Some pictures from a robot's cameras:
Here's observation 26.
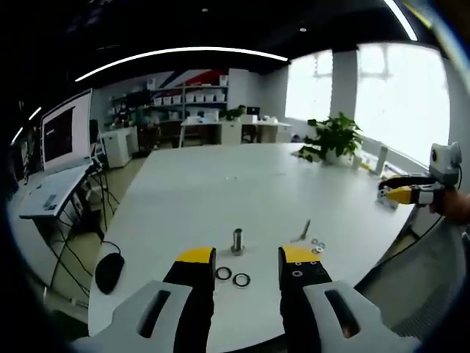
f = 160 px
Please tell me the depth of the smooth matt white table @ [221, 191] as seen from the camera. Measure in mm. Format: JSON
{"value_mm": 560}
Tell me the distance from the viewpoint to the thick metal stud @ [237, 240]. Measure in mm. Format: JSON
{"value_mm": 301}
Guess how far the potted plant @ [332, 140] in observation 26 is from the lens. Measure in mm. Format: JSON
{"value_mm": 829}
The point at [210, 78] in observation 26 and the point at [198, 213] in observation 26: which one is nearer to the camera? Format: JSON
{"value": "point at [198, 213] in observation 26"}
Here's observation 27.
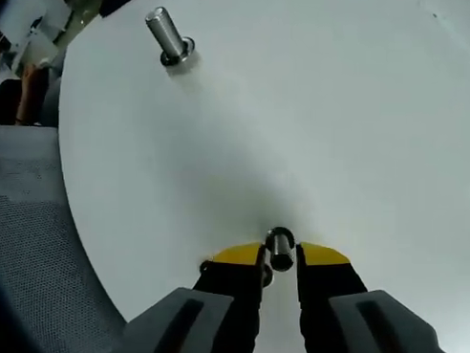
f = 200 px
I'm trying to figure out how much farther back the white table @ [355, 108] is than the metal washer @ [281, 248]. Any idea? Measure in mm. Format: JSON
{"value_mm": 28}
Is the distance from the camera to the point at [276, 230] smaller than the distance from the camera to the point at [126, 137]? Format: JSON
{"value": true}
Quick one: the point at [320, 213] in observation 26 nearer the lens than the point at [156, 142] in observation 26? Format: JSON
{"value": true}
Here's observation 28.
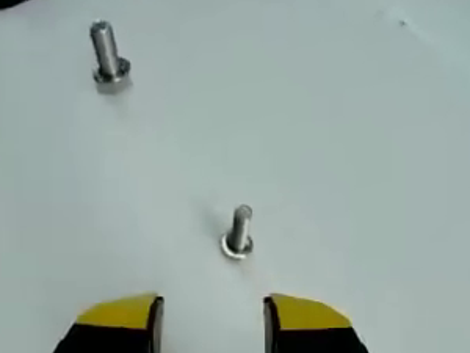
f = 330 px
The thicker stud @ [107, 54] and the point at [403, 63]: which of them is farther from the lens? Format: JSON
{"value": "point at [403, 63]"}
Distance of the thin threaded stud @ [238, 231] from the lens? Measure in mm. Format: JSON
{"value_mm": 187}
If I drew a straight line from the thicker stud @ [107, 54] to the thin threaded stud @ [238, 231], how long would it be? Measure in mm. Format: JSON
{"value_mm": 186}
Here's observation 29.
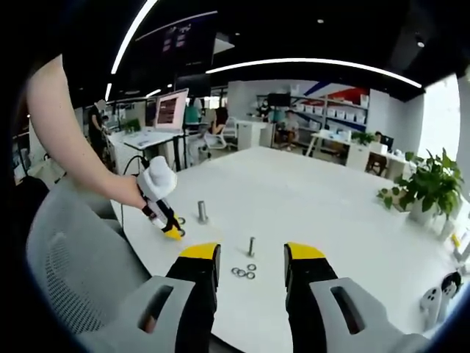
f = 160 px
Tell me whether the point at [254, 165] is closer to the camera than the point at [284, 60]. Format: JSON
{"value": true}
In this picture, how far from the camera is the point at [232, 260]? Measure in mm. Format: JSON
{"value_mm": 301}
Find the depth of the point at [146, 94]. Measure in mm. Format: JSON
{"value_mm": 4010}
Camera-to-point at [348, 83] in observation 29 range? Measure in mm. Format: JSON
{"value_mm": 3659}
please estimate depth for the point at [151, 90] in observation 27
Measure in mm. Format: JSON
{"value_mm": 172}
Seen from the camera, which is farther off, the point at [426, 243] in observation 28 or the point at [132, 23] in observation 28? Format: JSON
{"value": "point at [132, 23] in observation 28"}
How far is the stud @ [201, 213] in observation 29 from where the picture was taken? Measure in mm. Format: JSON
{"value_mm": 397}
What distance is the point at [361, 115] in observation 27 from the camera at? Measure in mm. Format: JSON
{"value_mm": 128}
